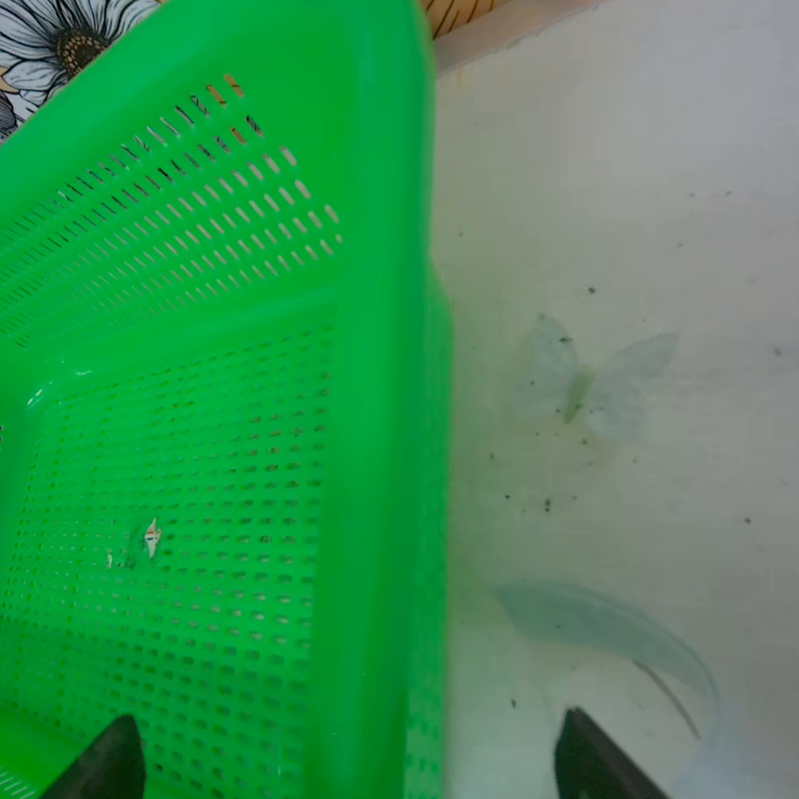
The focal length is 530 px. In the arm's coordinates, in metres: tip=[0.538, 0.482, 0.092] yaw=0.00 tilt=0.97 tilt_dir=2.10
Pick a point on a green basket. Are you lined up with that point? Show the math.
Green basket: pixel (117, 510)
Going straight down, the gripper lands at: (498, 699)
Error right in the picture ≈ -0.189 m
Error up in the picture ≈ 0.072 m
Picture right, in the arm's axes = (cos(yaw), sin(yaw)) = (cos(0.00), sin(0.00)) = (1.000, 0.000)
Picture up, in the arm's axes = (-sin(yaw), cos(yaw)) = (0.000, 1.000)
Move = error right × picture right + error up × picture up = -0.189 × (1.000, 0.000) + 0.072 × (0.000, 1.000) = (-0.189, 0.072) m
Goal = tip + move = (0.538, 0.482) + (-0.189, 0.072) = (0.349, 0.554) m
Distance to move = √((-0.189)² + 0.072²) = 0.202 m
Lined up (within 0.02 m)? 0.202 ≥ 0.02, so no
